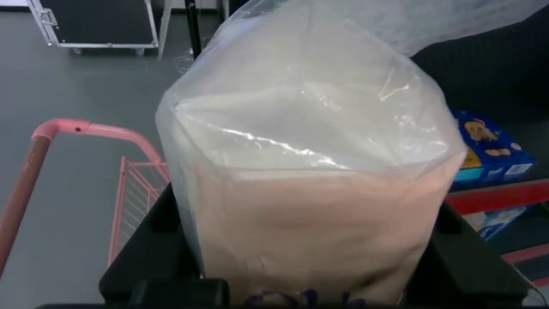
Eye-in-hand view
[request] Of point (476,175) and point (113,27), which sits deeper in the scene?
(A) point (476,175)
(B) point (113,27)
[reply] (B)
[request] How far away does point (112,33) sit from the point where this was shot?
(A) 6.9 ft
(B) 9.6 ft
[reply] (A)
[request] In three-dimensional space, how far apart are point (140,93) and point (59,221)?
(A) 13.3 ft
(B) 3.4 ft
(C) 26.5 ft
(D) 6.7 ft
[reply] (B)
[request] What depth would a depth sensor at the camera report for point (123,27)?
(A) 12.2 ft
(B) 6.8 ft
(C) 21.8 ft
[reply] (B)
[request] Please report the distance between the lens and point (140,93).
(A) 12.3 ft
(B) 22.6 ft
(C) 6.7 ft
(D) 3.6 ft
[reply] (C)
